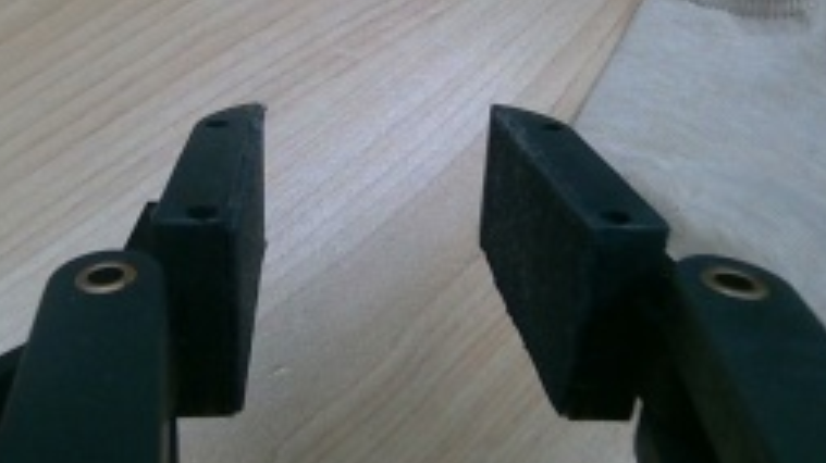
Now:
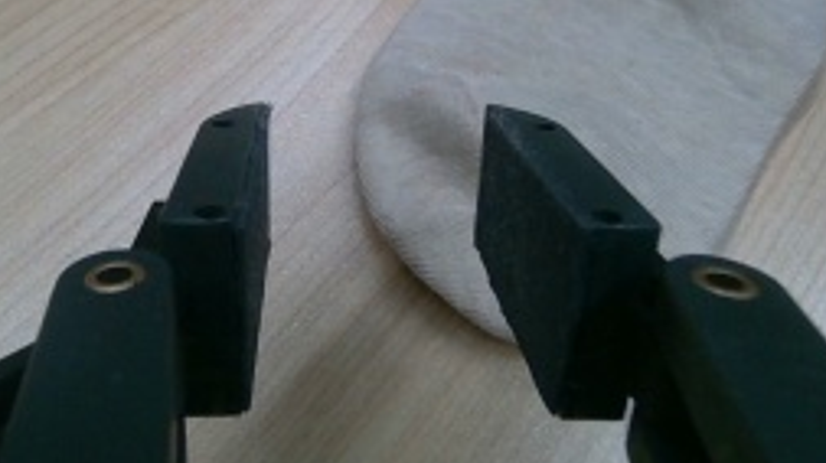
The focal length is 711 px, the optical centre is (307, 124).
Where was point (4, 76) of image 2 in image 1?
[201, 102]
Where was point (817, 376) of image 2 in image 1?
on the gripper
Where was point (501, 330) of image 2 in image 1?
hidden
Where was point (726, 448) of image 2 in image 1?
on the gripper
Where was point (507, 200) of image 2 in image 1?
on the gripper
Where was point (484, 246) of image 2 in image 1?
on the gripper
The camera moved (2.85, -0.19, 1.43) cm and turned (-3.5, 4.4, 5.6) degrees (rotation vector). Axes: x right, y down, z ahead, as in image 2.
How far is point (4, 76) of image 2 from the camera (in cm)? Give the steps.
In image 1: (201, 102)
Lens distortion: small
Without the rotation = (201, 102) rotated by (3.5, -4.4, -5.6) degrees = (140, 71)
Disparity in x = 140 − 4 = 136 px
Pixels from centre = 140 − 307 = -167 px
Depth = (focal length × move right − pixels from centre × move ahead) ÷ disparity = (711 × 2.85 − (-167) × 1.43) ÷ 136 = (2026.35 − (-238.81)) ÷ 136 = 2265.16 ÷ 136 = 16.7 cm
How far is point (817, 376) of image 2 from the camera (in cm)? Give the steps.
In image 1: it moves with the camera, so can't triangulate
Depth ≈ 5.6 cm
